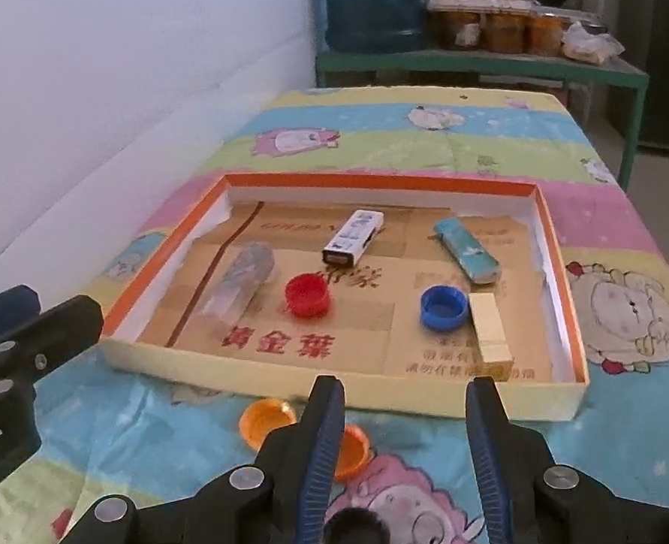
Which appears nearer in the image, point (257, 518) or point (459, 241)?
point (257, 518)

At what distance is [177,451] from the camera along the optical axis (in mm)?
239

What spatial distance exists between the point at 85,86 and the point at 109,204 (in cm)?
11.8

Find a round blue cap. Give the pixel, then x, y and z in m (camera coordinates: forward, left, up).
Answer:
(444, 309), at (0.300, -0.072, -0.025)

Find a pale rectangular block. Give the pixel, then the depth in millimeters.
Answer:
(490, 330), 263 millimeters

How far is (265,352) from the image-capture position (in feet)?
0.964

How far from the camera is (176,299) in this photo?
34.3cm

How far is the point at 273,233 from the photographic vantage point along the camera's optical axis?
1.324ft

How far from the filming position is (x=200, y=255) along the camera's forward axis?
378 millimetres

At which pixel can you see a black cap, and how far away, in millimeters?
(355, 538), 183 millimeters

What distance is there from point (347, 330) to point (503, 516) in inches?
9.16

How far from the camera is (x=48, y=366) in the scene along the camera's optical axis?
12.9cm

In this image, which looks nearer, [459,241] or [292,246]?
[459,241]

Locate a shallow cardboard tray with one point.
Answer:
(342, 382)

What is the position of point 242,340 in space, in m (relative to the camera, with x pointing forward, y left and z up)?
(0.304, 0.062, -0.045)

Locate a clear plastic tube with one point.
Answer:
(237,285)

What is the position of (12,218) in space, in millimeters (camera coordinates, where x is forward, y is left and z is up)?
(298, 256, 40)

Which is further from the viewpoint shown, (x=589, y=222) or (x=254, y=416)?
(x=589, y=222)

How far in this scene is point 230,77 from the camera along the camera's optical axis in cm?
63.8

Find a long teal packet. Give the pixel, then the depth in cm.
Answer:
(468,249), 33.4 cm

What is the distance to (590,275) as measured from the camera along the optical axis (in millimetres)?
322

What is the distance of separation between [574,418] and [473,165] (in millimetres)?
334

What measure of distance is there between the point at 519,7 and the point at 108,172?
98.1cm
